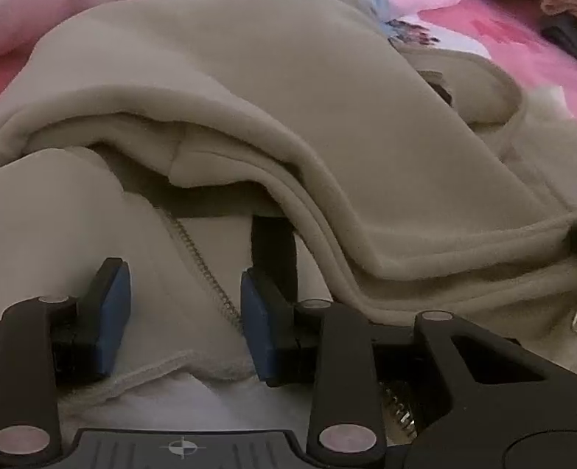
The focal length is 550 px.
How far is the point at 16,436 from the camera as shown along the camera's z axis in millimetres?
63

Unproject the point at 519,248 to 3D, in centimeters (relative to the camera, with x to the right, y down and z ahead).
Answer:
(8.7, 0.7, 19.6)

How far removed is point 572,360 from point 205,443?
7.16 inches

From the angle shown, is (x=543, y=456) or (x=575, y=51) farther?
(x=575, y=51)

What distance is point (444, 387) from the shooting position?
82mm

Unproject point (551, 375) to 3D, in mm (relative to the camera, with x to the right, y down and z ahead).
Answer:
(44, 24, 83)

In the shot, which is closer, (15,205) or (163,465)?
(163,465)

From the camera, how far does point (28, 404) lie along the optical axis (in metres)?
0.069

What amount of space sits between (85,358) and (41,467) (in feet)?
0.125

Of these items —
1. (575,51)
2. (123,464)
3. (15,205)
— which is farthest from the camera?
(575,51)

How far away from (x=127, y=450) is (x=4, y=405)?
19 millimetres

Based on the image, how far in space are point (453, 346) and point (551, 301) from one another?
133 millimetres

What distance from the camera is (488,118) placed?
29.6cm

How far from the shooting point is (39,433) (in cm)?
6.4

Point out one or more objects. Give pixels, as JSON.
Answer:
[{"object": "beige zip-up hoodie", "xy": [257, 138]}]

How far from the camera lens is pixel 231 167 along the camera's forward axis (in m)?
0.173

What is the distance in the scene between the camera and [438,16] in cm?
59.1

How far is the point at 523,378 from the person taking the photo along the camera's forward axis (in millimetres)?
87
